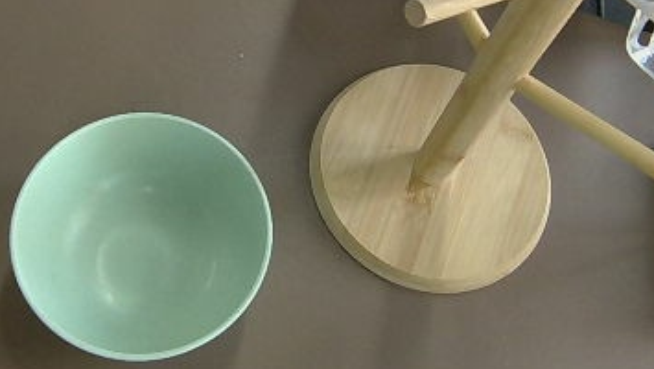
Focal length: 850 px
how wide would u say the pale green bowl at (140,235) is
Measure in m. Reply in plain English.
Somewhere near 0.134 metres.
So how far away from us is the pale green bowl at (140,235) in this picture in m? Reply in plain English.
0.485 metres, roughly.
